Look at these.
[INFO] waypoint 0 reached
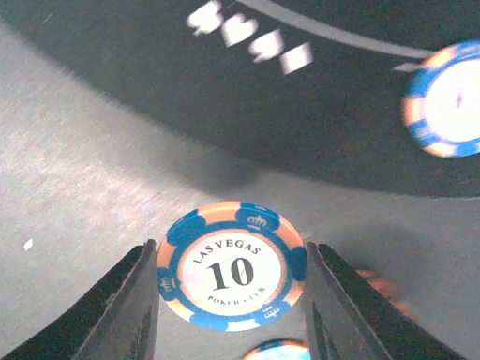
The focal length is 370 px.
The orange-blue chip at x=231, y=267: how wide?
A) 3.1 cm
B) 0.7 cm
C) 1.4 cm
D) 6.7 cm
A
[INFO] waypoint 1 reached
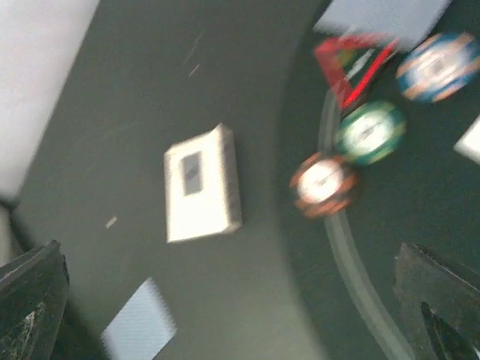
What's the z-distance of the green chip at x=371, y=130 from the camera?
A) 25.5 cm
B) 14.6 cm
A
